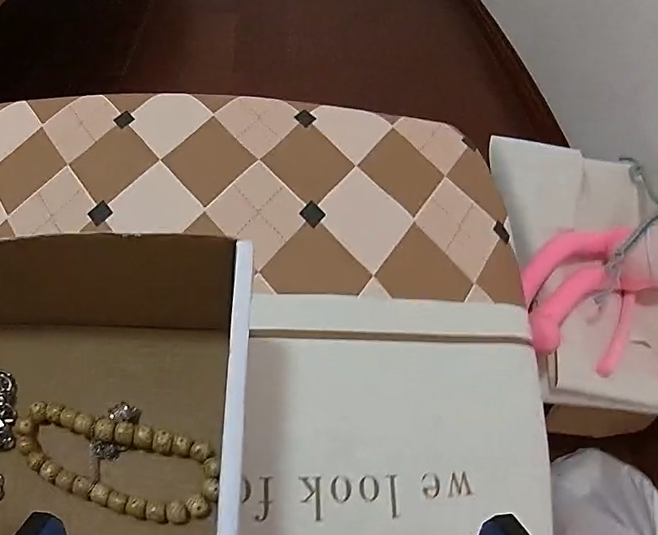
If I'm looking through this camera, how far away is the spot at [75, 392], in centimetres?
20.4 centimetres

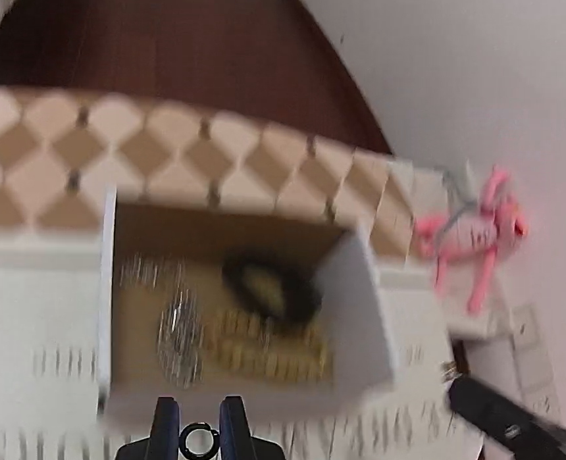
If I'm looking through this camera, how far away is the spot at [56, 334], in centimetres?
22.7 centimetres

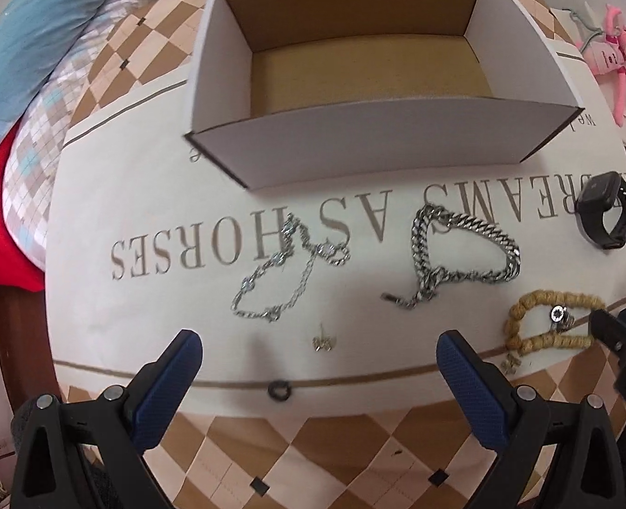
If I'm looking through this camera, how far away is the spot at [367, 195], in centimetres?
15.6 centimetres

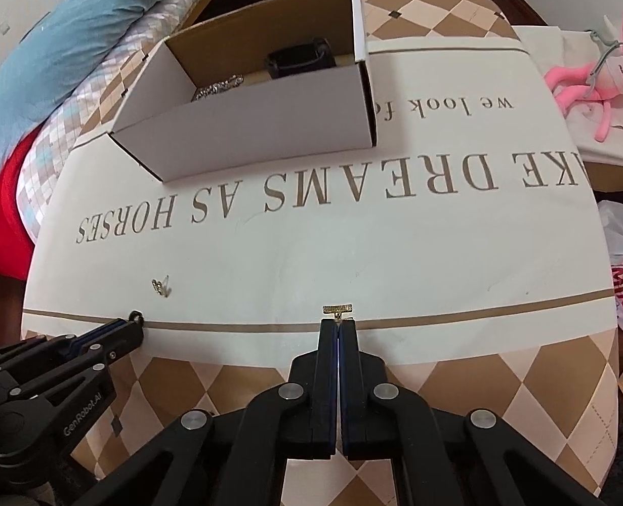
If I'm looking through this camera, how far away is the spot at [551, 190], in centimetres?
15.3 centimetres

